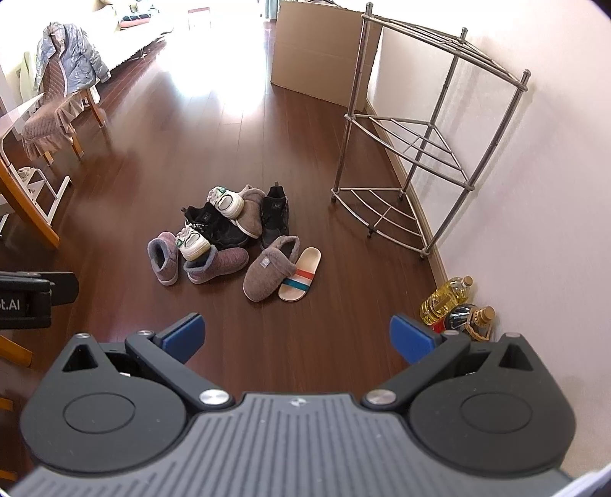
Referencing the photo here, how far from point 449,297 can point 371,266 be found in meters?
0.355

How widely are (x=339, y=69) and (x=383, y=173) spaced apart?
824mm

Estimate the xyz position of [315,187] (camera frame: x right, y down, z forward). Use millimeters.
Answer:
(75, -272, 1321)

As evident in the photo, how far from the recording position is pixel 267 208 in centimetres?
106.6

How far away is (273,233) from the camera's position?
3.570 ft

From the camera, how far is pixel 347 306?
1006mm

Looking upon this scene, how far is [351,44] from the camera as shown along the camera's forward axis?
143.7 cm

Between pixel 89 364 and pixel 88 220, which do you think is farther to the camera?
pixel 88 220

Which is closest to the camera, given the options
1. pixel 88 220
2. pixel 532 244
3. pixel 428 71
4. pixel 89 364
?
pixel 89 364

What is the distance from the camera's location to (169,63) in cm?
229.4

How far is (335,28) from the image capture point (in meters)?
1.398

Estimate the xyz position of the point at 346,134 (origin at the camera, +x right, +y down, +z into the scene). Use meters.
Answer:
(0.172, -0.414, 0.996)

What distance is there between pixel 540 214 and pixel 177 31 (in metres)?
4.696

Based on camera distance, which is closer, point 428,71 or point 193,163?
point 428,71

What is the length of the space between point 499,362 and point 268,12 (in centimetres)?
462.9

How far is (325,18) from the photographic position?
1.373 m

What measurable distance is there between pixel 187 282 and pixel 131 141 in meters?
1.146

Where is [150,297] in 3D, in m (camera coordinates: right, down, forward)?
(-0.573, 0.196, 0.980)

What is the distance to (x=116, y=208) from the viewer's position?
1.211m

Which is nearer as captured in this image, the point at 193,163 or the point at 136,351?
the point at 136,351

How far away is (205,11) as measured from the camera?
306.3 cm

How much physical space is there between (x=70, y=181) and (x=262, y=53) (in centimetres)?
213.5

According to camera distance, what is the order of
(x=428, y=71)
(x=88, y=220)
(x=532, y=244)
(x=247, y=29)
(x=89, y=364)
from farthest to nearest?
(x=247, y=29) > (x=88, y=220) > (x=428, y=71) > (x=532, y=244) > (x=89, y=364)
